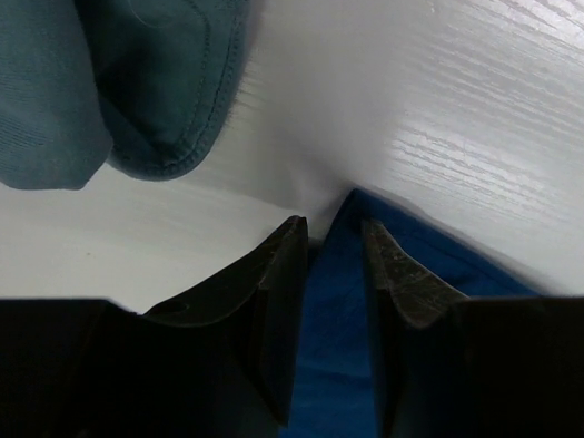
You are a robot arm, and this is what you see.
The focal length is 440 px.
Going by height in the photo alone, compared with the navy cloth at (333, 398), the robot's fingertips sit higher.
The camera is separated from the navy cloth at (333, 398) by 22.2cm.
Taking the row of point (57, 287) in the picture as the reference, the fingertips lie above it.
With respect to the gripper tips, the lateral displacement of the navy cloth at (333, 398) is 0.3cm left.
